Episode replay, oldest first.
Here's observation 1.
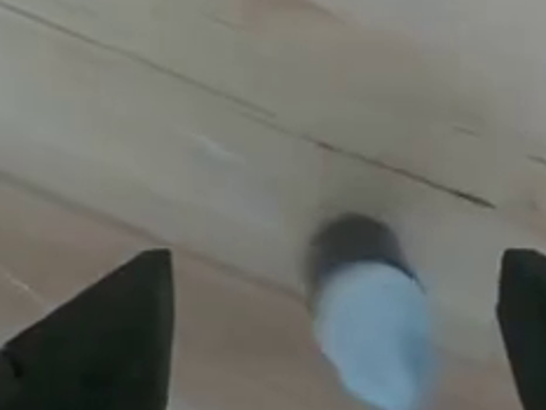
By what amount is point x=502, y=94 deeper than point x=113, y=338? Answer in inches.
2.5
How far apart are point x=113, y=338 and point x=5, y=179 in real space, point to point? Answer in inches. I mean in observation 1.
3.0
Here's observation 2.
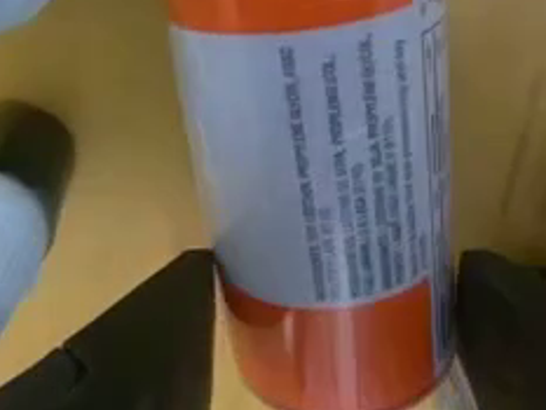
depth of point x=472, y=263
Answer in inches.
4.0
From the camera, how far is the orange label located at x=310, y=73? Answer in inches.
3.0
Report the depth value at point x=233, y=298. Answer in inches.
3.8
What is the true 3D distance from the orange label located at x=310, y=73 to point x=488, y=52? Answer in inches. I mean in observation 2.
1.4
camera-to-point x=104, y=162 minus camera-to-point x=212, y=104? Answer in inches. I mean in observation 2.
1.0
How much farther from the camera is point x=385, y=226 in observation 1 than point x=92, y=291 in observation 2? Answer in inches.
1.2
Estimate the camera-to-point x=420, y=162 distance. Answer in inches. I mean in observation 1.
5.7
